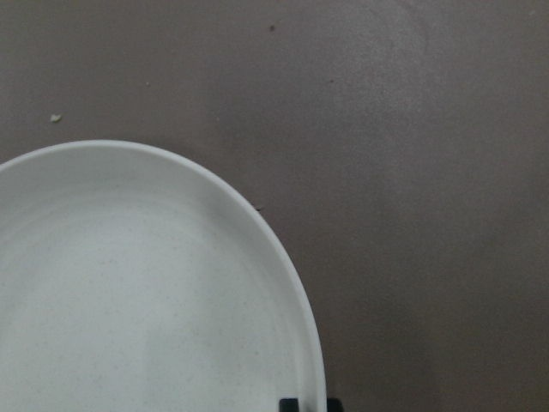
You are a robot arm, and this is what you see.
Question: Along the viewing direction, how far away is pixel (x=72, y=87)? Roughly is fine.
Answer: 22 centimetres

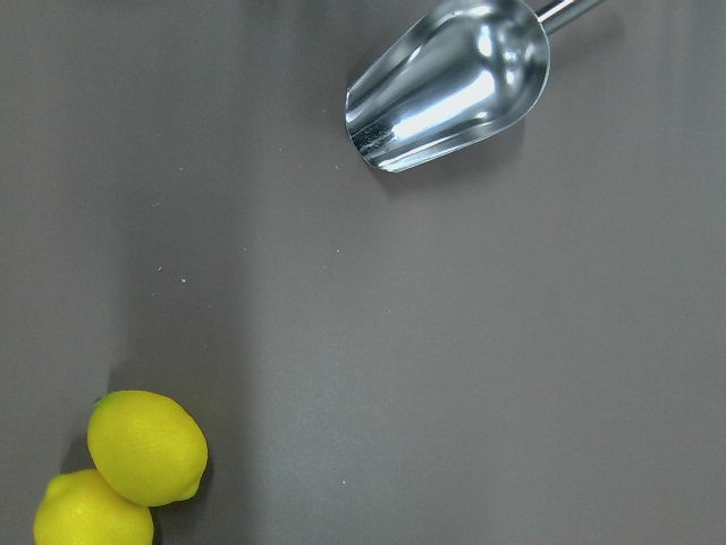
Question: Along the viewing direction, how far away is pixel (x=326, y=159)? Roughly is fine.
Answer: 39 centimetres

